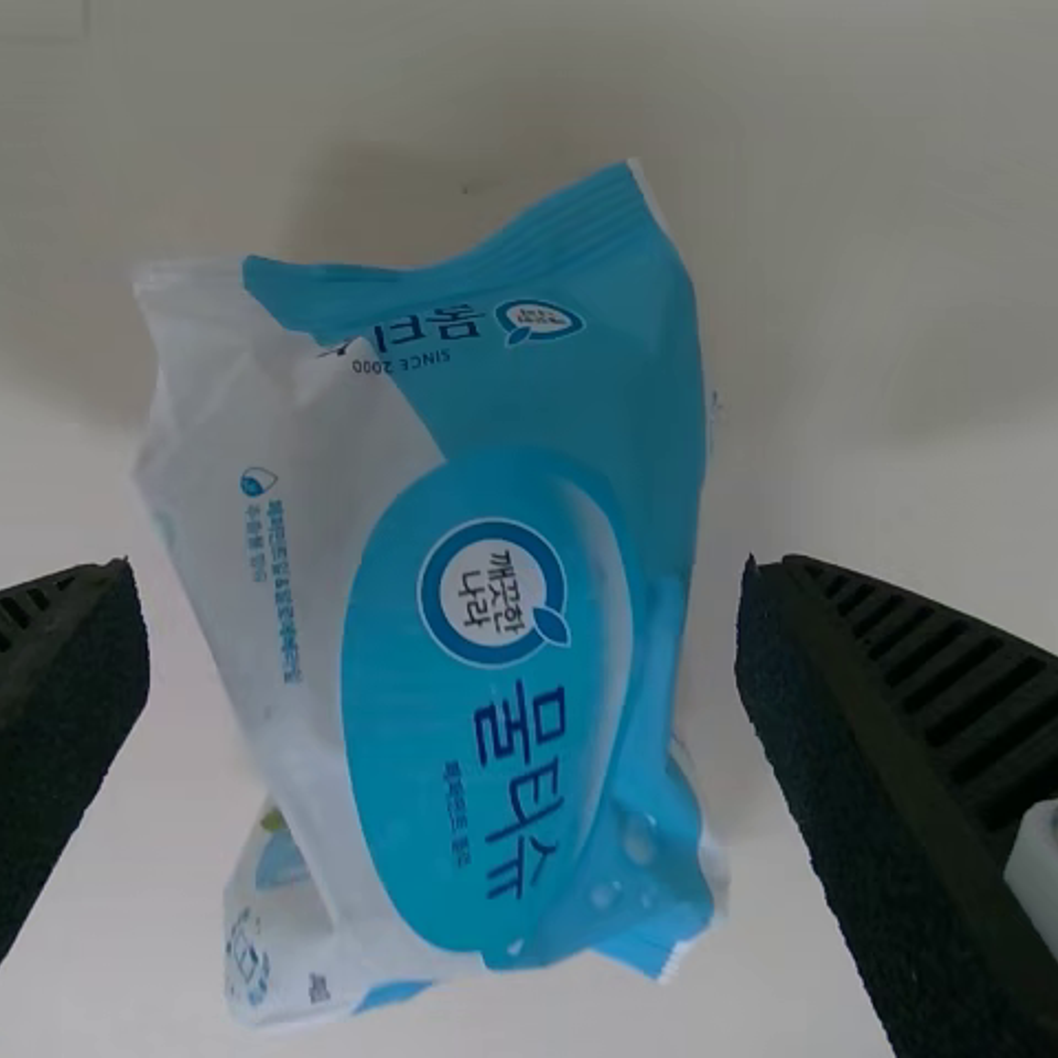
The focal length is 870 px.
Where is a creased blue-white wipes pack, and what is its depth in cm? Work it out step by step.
Position in the image: (422, 479)
Opposite edges: (201, 625), (691, 564)
Size in the image = √((691 − 201)² + (625 − 564)²) = 494 px
True size ≈ 6.7 cm
Depth = focal length × true size ÷ size in the image = 870 × 6.7 ÷ 494 = 11.8 cm
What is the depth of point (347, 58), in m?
0.154
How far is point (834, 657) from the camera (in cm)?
9.1
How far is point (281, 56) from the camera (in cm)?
15.4
